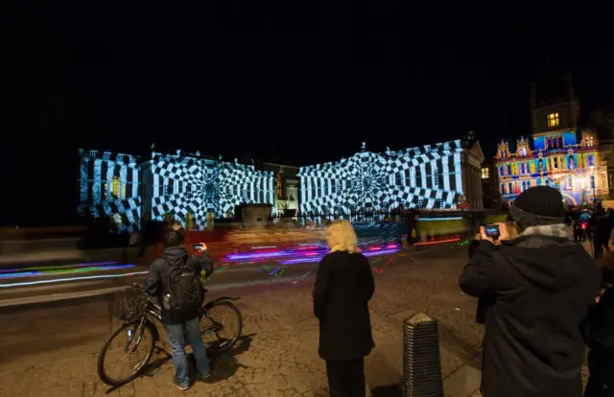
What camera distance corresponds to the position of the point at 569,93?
51.5 metres

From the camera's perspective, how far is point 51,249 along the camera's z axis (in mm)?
9680

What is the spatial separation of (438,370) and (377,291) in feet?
16.5

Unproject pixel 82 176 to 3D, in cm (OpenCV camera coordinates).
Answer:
(-2448, -236, 3884)

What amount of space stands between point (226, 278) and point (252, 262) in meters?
3.44

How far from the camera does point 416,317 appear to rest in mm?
2955

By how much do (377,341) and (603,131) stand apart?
203 ft

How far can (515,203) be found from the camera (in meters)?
2.09

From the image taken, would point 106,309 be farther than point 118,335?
Yes

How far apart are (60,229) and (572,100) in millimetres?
62364

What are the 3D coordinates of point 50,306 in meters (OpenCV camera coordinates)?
(-5.39, 2.27, 7.46)

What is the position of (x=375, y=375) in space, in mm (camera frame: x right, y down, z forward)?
(770, 1986, 3988)

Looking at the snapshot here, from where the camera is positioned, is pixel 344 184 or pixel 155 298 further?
pixel 344 184

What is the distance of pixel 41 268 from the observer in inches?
337

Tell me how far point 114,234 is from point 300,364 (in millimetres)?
10101

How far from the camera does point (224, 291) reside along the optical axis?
841 centimetres

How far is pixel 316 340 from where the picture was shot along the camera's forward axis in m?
5.04

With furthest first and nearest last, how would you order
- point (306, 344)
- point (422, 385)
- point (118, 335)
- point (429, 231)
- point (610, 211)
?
point (429, 231) > point (610, 211) > point (306, 344) > point (118, 335) > point (422, 385)

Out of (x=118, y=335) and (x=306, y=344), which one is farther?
(x=306, y=344)

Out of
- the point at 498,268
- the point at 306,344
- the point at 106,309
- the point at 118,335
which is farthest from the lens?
the point at 106,309

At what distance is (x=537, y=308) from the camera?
176 centimetres

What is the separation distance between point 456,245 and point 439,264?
6.65 m

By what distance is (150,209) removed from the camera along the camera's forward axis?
41500mm
